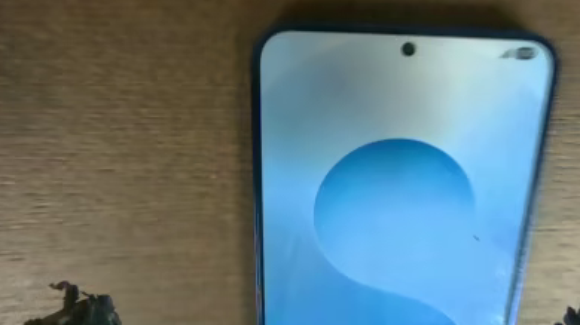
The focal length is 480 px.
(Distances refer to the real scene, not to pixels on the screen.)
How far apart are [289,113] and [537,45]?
2.50 inches

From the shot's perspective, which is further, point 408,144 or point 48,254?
point 48,254

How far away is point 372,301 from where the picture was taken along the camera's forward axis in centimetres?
13.9

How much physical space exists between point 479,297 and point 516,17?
79mm

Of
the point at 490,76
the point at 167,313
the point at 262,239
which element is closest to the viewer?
the point at 490,76

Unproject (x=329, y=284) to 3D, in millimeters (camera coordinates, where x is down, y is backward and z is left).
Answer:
(35, -138, -12)

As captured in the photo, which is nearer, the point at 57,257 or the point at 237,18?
the point at 237,18

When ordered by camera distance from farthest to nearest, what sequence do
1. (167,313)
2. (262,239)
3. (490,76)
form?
(167,313), (262,239), (490,76)

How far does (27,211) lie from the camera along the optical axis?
0.148m

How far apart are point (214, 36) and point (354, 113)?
0.134ft

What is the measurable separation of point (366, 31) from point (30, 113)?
0.092 m

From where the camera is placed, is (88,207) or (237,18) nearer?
(237,18)

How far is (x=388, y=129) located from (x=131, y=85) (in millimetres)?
69

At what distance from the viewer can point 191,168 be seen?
13.9 centimetres

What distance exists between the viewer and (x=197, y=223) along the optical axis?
145 millimetres

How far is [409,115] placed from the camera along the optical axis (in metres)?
0.120

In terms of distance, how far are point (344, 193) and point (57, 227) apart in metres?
0.085

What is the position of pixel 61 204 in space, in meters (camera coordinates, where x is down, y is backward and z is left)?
(0.012, -0.146, 0.064)

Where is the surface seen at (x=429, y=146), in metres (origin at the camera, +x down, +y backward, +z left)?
(-0.004, -0.122, -0.036)

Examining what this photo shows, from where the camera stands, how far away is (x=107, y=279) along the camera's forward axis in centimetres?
15.4

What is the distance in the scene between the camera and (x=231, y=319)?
15.5cm

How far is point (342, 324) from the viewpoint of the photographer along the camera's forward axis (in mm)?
142

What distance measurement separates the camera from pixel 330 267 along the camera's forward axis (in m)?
0.136
